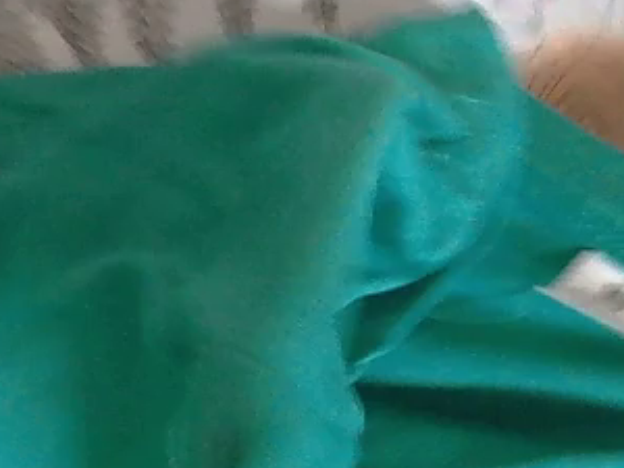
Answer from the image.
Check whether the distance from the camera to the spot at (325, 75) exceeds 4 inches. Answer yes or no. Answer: yes
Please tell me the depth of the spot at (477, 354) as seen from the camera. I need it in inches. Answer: about 6.5 inches
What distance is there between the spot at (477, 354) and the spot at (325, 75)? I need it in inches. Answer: about 2.5 inches
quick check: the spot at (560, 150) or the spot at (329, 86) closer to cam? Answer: the spot at (329, 86)
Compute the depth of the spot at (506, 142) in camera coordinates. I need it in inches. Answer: about 6.7 inches
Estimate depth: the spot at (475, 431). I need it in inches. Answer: about 6.6 inches
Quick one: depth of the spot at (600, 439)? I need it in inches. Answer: about 6.6 inches
